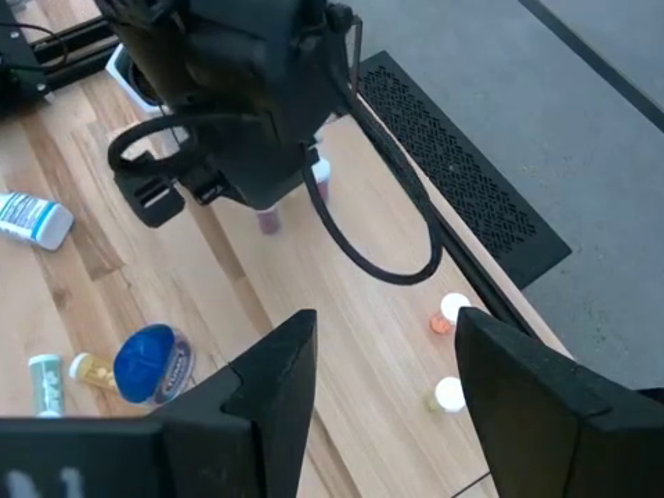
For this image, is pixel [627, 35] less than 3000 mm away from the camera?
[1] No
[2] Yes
[2] Yes

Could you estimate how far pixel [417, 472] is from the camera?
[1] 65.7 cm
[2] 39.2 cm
[2] 39.2 cm

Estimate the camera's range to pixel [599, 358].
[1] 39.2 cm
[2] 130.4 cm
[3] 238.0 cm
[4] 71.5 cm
[2] 130.4 cm

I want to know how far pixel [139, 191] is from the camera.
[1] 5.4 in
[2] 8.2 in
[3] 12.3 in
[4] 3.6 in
[3] 12.3 in

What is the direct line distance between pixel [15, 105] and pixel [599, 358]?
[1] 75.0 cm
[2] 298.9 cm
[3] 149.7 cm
[3] 149.7 cm

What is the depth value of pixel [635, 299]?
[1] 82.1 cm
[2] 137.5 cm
[2] 137.5 cm

